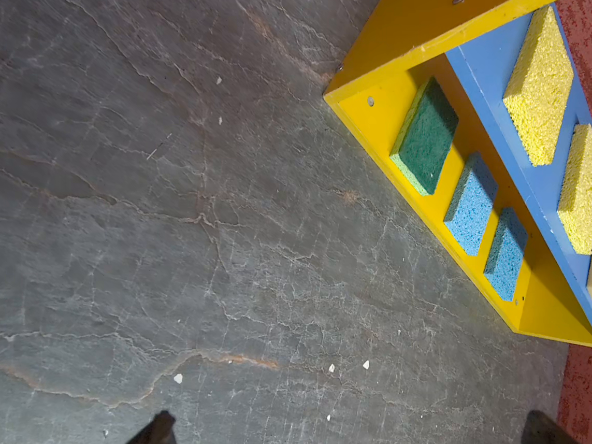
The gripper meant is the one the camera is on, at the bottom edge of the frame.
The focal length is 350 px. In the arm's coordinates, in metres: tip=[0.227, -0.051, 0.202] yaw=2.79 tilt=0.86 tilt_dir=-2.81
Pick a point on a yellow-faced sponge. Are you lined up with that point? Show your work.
Yellow-faced sponge: pixel (586, 167)
Spot straight below the gripper: (152, 322)
Gap right in the picture ≈ 0.387 m
Gap up in the picture ≈ 0.128 m
Picture right, in the arm's axes = (cos(yaw), sin(yaw)) = (cos(2.79), sin(2.79)) = (-0.939, 0.344)
Picture up, in the arm's axes = (-sin(yaw), cos(yaw)) = (-0.344, -0.939)
Move = gap right · picture right + gap up · picture up = 0.387 · (-0.939, 0.344) + 0.128 · (-0.344, -0.939) = (-0.407, 0.013) m
Target = tip + move = (0.227, -0.051) + (-0.407, 0.013) = (-0.180, -0.038) m
Length of the move = √((-0.407)² + 0.013²) = 0.407 m
Lined up (within 0.02 m)? 0.407 ≥ 0.02, so no
